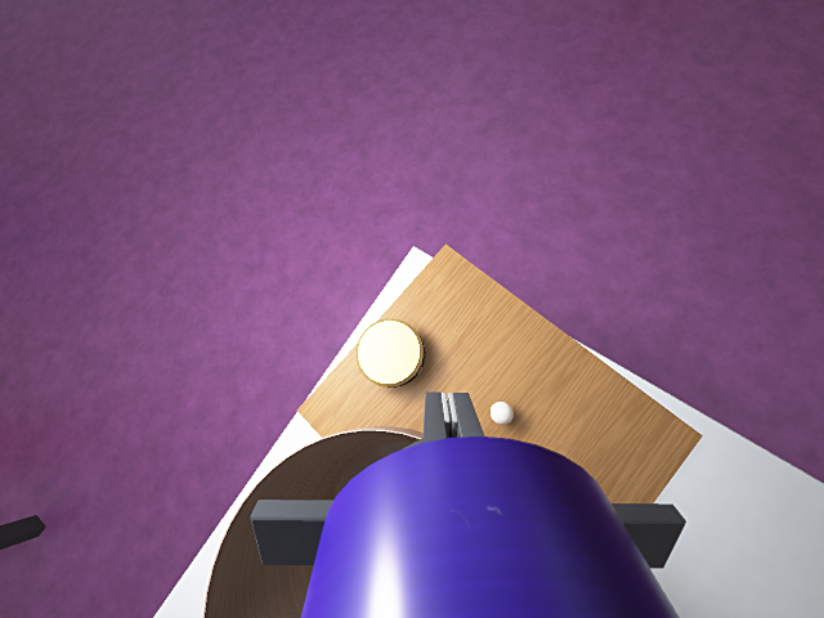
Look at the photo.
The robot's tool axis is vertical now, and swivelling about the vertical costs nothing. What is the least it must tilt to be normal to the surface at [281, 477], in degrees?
85°.

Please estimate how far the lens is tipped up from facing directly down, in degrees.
16°.

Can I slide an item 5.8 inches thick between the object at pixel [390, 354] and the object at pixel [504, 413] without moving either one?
Nope.

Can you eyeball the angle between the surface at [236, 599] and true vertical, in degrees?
5°.

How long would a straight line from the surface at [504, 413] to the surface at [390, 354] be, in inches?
5.8 inches.

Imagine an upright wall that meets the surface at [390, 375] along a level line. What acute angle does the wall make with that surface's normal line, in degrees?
0°.

